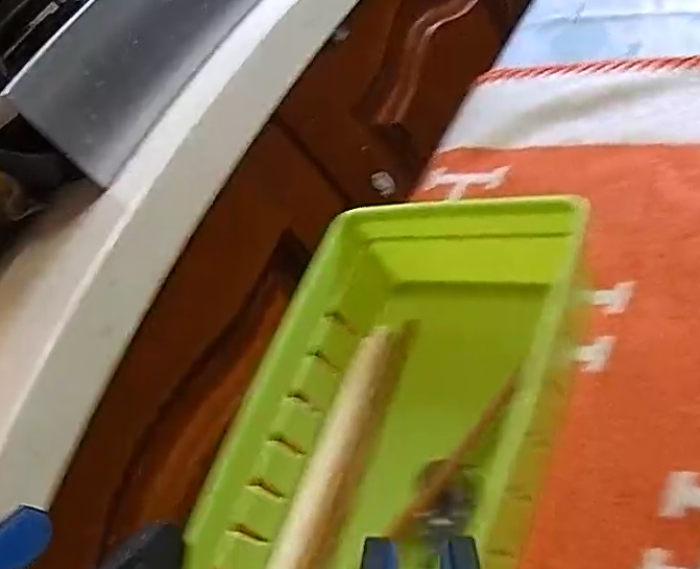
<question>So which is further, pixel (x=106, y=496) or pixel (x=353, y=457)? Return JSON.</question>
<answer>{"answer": "pixel (x=106, y=496)"}</answer>
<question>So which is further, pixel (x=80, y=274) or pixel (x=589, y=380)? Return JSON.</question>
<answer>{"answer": "pixel (x=80, y=274)"}</answer>
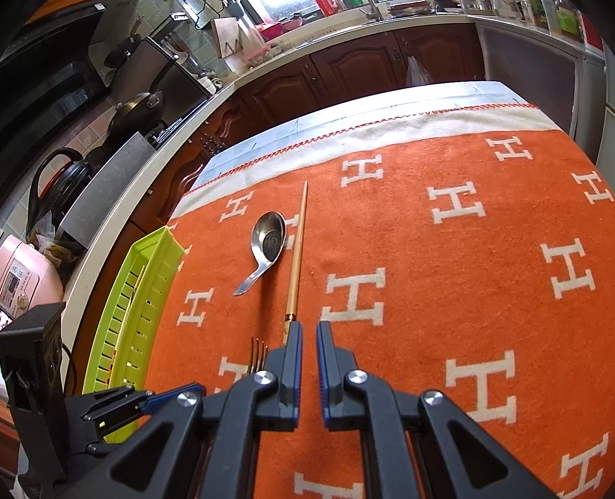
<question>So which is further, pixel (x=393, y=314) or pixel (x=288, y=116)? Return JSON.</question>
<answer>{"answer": "pixel (x=288, y=116)"}</answer>
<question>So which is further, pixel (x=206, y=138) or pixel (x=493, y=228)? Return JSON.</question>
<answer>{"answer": "pixel (x=206, y=138)"}</answer>
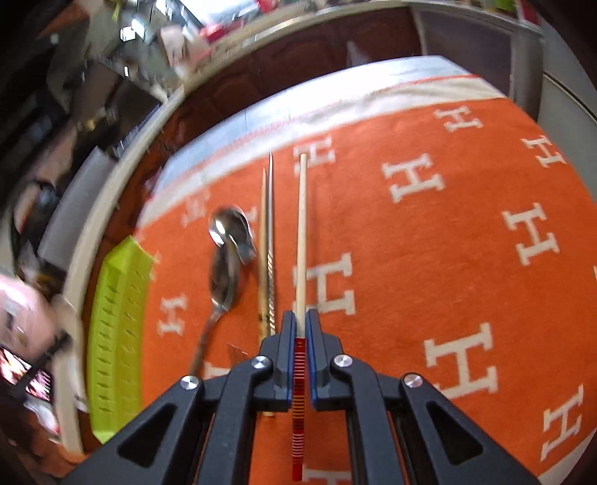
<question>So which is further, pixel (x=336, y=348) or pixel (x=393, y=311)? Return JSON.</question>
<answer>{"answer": "pixel (x=393, y=311)"}</answer>
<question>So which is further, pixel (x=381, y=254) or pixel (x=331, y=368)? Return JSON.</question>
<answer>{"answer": "pixel (x=381, y=254)"}</answer>
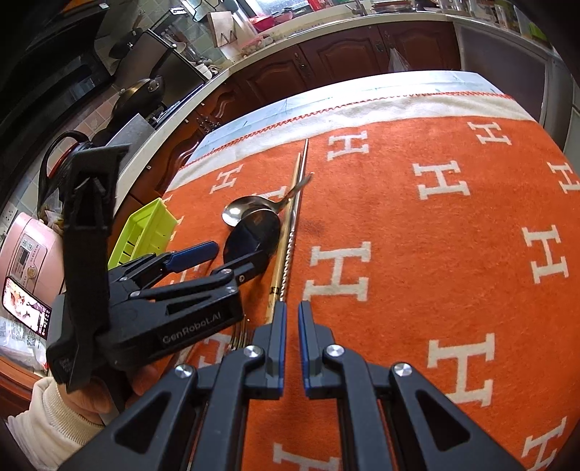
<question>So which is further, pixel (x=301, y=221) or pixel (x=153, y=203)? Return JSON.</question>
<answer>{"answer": "pixel (x=153, y=203)"}</answer>
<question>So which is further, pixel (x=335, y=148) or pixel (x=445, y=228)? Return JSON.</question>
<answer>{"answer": "pixel (x=335, y=148)"}</answer>
